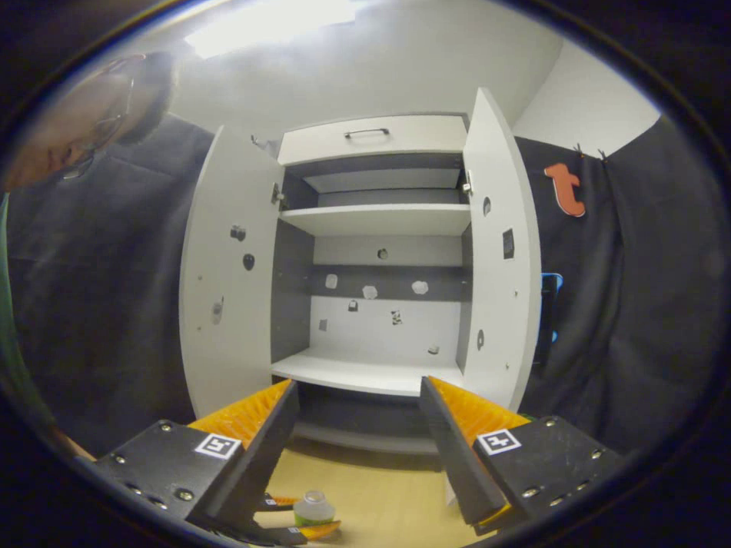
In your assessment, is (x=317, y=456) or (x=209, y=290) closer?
(x=209, y=290)

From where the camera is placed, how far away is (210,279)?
1.156 ft

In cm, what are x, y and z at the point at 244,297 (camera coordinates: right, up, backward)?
(-24.3, -5.4, -45.2)

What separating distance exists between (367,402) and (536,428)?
0.835 m

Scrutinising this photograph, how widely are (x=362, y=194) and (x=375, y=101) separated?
1.598m

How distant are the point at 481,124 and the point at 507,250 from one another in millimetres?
249

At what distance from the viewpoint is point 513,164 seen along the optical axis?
0.224 meters

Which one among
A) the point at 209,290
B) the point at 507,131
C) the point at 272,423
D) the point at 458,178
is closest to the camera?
the point at 272,423

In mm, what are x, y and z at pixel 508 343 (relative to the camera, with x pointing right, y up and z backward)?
(176, -94, -254)

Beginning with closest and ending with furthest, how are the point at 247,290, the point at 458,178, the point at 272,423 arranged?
the point at 272,423 → the point at 247,290 → the point at 458,178

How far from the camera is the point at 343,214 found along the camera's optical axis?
1.936 feet

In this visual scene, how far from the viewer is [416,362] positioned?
73.0 cm

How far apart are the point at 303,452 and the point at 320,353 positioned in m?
0.397

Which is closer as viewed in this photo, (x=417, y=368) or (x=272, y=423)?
(x=272, y=423)

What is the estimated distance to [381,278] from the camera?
2.607 feet

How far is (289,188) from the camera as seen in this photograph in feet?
2.036

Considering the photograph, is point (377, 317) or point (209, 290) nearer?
point (209, 290)

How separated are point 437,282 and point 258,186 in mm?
597

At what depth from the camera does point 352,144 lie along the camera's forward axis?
551mm

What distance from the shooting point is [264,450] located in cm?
7.2

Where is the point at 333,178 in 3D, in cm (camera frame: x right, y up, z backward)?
(-9.8, 33.7, -70.9)

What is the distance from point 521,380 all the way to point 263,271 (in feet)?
1.741

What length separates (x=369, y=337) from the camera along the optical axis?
0.790 m
